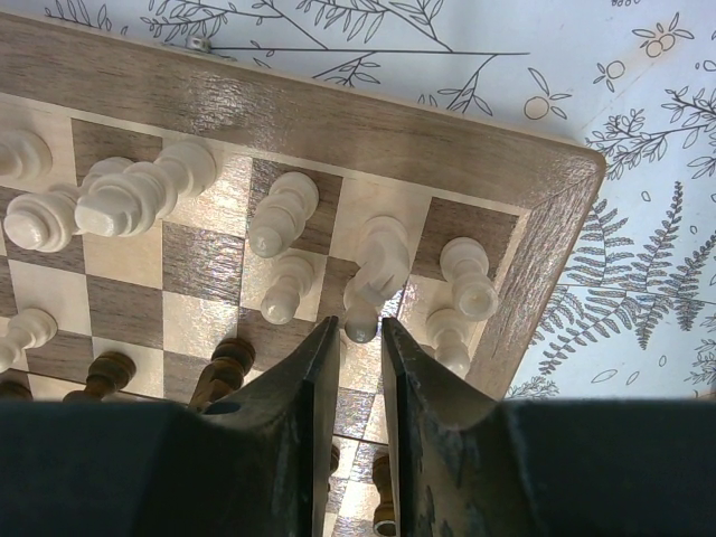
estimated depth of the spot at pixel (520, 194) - 14.6 cm.
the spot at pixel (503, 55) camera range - 14.9 cm.
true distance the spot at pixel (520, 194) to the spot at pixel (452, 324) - 5.2 cm.
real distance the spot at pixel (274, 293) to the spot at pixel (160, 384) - 9.1 cm.
